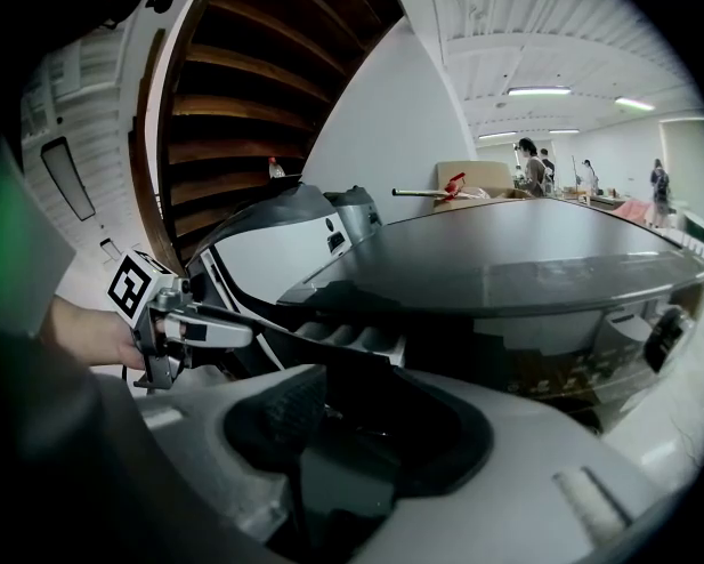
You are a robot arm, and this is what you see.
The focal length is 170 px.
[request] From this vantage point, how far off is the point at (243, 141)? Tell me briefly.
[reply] Roughly 0.928 m.
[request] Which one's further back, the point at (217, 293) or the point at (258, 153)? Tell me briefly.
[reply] Probably the point at (258, 153).
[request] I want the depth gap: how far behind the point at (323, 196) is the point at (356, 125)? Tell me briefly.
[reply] 0.517 m more distance.
